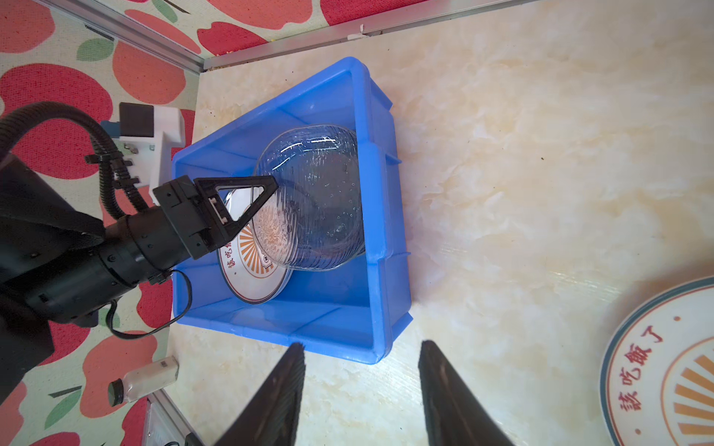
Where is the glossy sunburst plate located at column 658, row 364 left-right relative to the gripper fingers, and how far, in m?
0.213 m right

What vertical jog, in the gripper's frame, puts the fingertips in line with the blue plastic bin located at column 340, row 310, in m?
0.150 m down

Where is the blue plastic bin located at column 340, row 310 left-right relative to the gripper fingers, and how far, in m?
0.022 m left

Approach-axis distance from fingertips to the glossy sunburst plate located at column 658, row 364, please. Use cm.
4.9 cm

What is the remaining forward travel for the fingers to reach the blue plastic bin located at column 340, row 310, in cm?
16.2 cm

